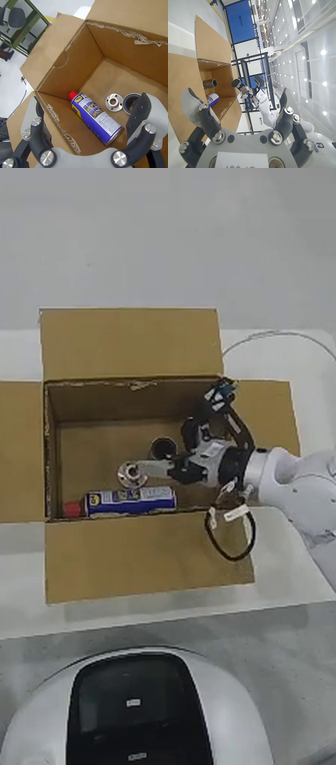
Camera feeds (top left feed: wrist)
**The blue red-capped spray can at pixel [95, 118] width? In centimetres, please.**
It's about 6 cm across.

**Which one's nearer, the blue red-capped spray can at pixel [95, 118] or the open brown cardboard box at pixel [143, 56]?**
the open brown cardboard box

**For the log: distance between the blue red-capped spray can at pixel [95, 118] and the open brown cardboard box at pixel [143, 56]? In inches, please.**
Just about 7 in.

